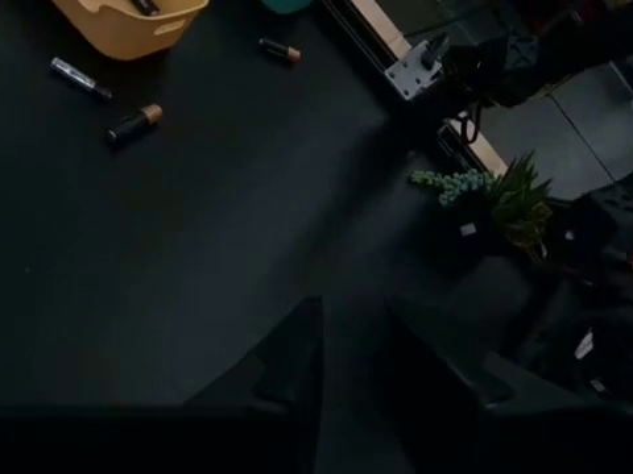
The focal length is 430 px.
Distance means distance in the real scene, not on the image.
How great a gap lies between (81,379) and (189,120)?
8.88 inches

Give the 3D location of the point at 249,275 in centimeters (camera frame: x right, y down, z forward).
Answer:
(-5.4, 3.2, 34.5)

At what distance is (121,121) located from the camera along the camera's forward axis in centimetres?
32.6

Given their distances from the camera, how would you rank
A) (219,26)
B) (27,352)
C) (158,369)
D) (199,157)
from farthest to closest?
(219,26) → (199,157) → (158,369) → (27,352)

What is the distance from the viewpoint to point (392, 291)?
437 mm

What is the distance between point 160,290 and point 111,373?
0.204 ft

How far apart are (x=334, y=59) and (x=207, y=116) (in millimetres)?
233

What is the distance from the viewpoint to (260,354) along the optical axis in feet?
0.240

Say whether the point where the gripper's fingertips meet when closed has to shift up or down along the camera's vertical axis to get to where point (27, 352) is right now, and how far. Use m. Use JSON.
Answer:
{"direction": "down", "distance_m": 0.045}

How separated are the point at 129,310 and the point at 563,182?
347.6 centimetres

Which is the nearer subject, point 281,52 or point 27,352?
point 27,352

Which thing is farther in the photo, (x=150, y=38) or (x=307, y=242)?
(x=307, y=242)

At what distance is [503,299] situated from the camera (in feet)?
1.827

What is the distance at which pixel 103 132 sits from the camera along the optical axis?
319 millimetres

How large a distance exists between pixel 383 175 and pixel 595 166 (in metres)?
4.029

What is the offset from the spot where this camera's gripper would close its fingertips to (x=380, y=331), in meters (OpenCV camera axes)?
(0.052, 0.070, 0.296)

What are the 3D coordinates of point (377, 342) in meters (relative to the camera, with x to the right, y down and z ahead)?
(0.057, 0.099, 0.397)

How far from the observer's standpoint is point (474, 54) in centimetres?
51.2

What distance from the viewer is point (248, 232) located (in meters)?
0.361

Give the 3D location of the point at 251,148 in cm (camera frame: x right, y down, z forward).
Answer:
(-6.1, -8.3, 40.2)

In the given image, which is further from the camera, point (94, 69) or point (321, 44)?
point (321, 44)

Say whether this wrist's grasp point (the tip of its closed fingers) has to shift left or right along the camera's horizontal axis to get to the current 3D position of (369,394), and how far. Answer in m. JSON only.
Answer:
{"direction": "right", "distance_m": 0.037}

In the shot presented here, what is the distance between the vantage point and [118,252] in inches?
11.39

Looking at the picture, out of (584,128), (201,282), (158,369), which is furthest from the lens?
(584,128)

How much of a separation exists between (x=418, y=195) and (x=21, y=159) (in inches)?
16.30

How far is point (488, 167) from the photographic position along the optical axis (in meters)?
0.688

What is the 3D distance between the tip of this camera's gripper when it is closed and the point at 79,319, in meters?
0.218
